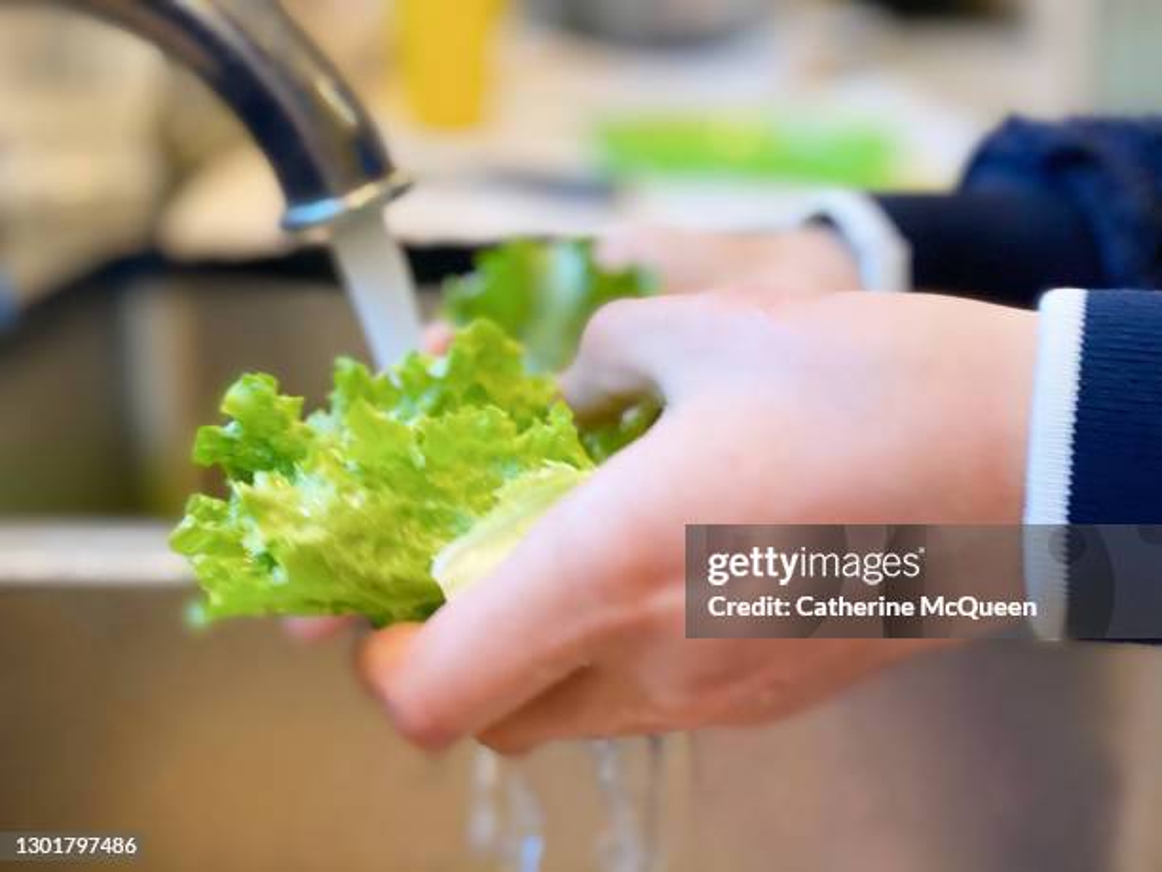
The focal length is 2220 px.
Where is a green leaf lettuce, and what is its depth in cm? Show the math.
Position in the image: (376, 485)
Endpoints: (183, 553), (570, 413)
Size in pixels = √((570 − 183)² + (553 − 413)²) = 412 px
Actual size ≈ 9.9 cm
Distance = focal length × actual size / size in pixels = 2220 × 9.9 / 412 = 53.3 cm
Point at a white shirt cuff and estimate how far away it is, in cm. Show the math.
Position in the image: (1052, 456)
Endpoints: (1041, 635), (1064, 289)
Size in pixels = √((1064 − 1041)² + (635 − 289)²) = 347 px
Actual size ≈ 7.8 cm
Distance = focal length × actual size / size in pixels = 2220 × 7.8 / 347 = 49.9 cm
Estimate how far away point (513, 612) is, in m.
0.499
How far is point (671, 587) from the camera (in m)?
0.495
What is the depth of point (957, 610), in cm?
52.3
